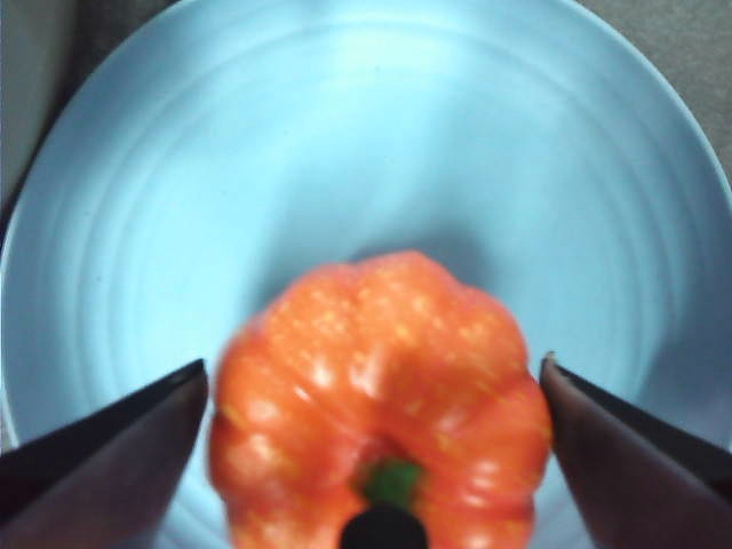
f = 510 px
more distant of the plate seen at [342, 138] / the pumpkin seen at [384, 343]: plate
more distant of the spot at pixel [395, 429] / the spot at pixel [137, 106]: spot at pixel [137, 106]
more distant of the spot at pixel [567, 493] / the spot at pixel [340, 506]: spot at pixel [567, 493]
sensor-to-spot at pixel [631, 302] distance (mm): 158
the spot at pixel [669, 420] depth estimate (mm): 149
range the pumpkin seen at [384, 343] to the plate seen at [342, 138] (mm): 82
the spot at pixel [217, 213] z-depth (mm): 162
